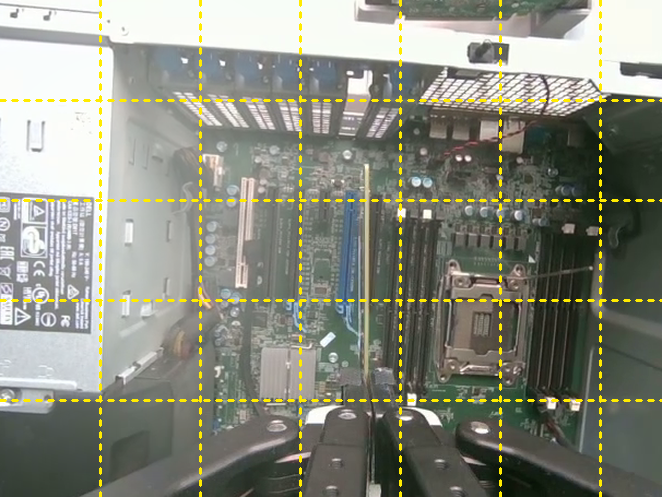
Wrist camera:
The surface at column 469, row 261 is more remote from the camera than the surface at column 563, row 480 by 272 mm.
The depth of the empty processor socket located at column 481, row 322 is 355 mm.
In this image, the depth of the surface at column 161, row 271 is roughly 282 mm.
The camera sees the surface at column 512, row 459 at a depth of 90 mm.
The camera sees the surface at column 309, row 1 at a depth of 354 mm.
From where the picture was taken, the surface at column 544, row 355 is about 357 mm away.
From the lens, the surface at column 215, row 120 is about 316 mm away.
